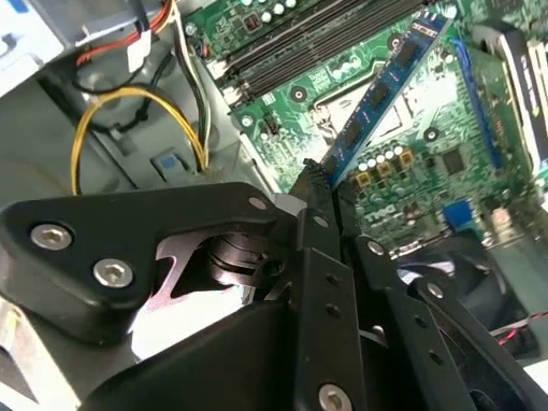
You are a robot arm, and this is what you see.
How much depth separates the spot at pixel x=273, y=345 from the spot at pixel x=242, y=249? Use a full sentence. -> Subtracting the depth of the spot at pixel x=273, y=345 from that of the spot at pixel x=242, y=249 gives 3.5 cm.
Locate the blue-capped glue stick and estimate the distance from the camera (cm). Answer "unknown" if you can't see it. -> unknown
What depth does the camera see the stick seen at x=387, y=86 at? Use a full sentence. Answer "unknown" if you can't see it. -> The image puts the stick seen at x=387, y=86 at a depth of 15.3 cm.
